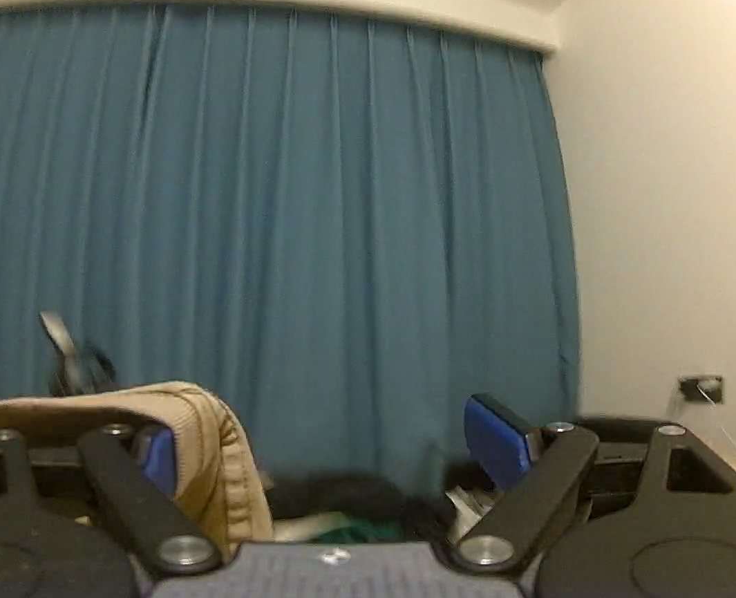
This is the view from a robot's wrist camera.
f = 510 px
(1) Find out if point column 131, row 10 is farther than 75 cm from the camera
Solution: yes
(2) distance point column 107, row 216 and point column 497, row 251
Solution: The distance separating point column 107, row 216 and point column 497, row 251 is roughly 140 cm.
(3) Let me know whether point column 422, row 331 is farther from the camera than 100 cm.
Solution: yes
(4) How much is the distance from point column 131, row 10 to point column 504, row 375?
Solution: In the real scene, point column 131, row 10 and point column 504, row 375 are separated by 201 cm, point to point.
(5) How far away from the viewer does point column 61, row 87 sit?
Solution: The distance between the lens and point column 61, row 87 is 152 cm.
